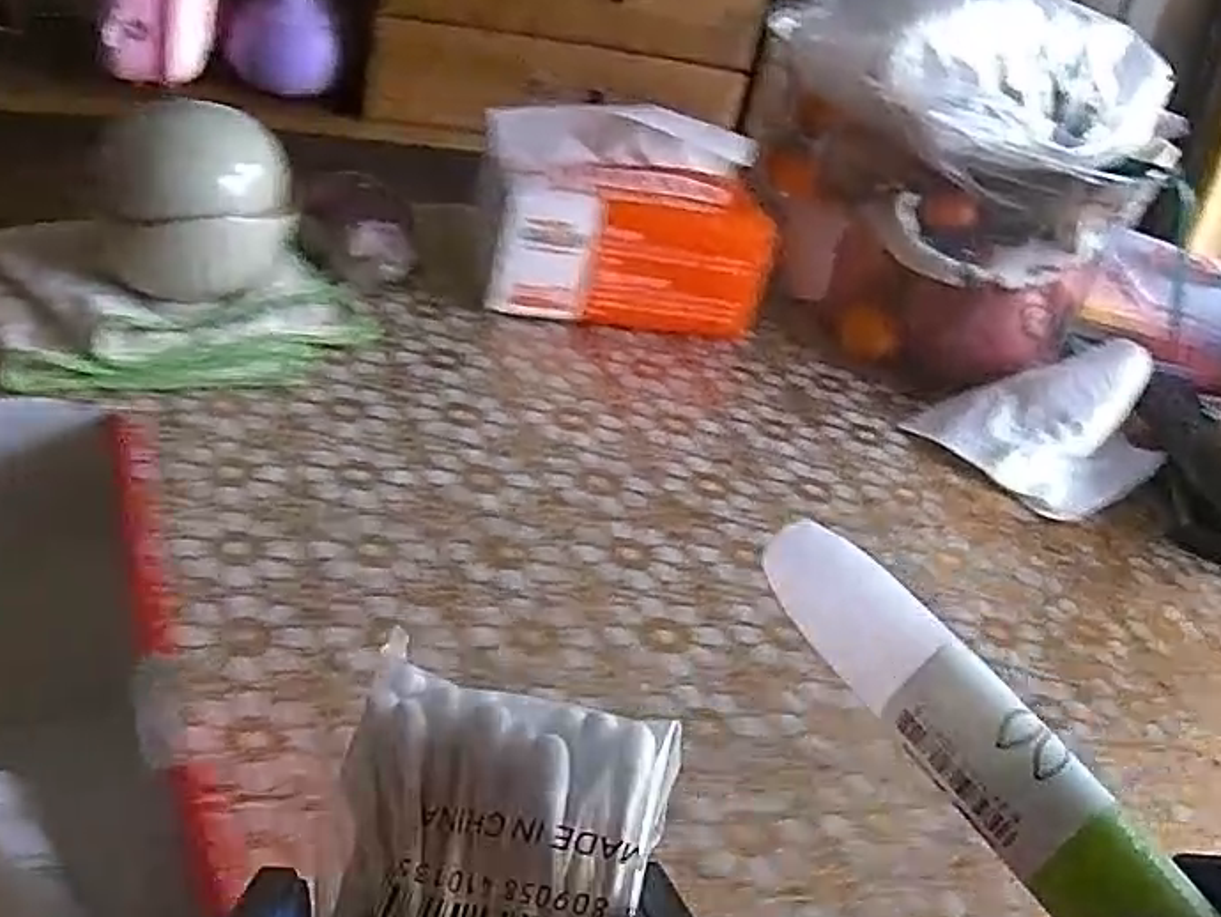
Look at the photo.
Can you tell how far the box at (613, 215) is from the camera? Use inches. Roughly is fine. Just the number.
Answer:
23
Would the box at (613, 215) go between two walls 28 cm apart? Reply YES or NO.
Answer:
YES
